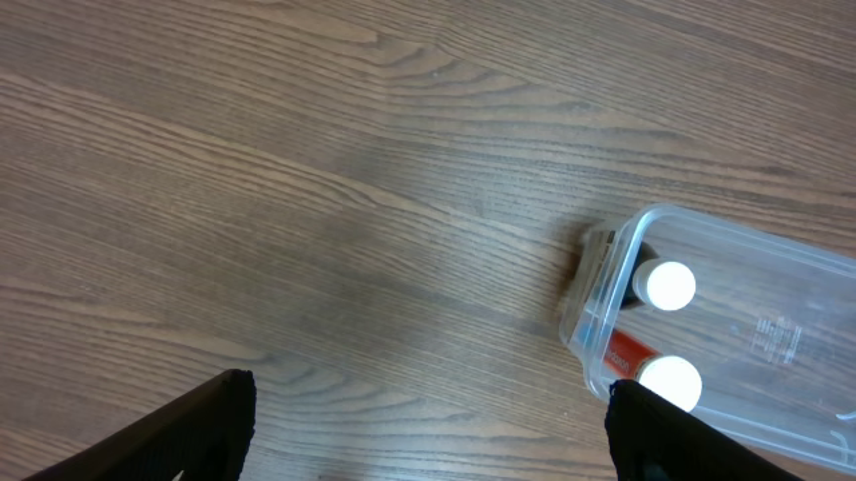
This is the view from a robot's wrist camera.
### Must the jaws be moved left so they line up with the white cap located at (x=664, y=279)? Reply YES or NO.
NO

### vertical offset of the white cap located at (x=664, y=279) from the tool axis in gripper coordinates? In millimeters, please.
down 61 mm

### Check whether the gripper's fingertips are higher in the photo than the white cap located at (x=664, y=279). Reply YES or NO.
NO

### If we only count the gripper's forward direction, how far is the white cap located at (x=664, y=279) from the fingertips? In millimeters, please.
150 mm

